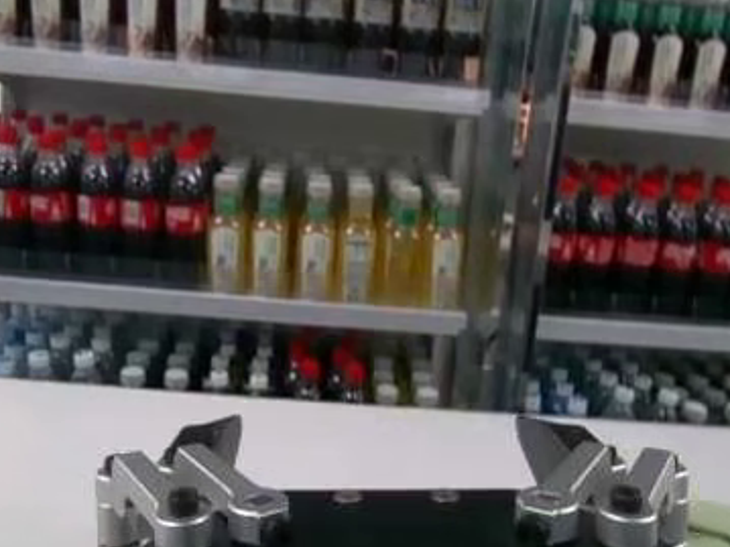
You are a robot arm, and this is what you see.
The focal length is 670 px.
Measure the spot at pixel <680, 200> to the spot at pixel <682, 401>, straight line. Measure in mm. 376
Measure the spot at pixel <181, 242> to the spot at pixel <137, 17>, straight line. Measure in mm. 361
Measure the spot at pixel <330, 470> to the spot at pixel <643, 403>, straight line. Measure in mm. 914
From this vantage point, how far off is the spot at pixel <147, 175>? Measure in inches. 42.2
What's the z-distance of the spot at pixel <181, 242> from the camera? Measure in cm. 109.9
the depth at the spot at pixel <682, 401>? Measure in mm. 1259
